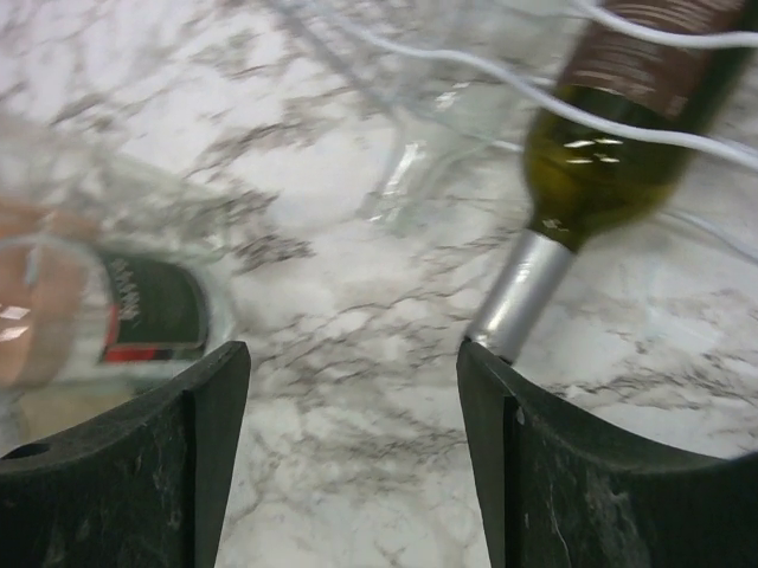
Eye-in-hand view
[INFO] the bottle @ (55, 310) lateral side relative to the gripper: Left.
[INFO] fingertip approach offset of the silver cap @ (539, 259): 8.2 cm.
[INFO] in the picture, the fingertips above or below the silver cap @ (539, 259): Below.
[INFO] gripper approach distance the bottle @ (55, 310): 7.8 cm.
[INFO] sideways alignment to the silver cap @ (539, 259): 8.3 cm to the right.
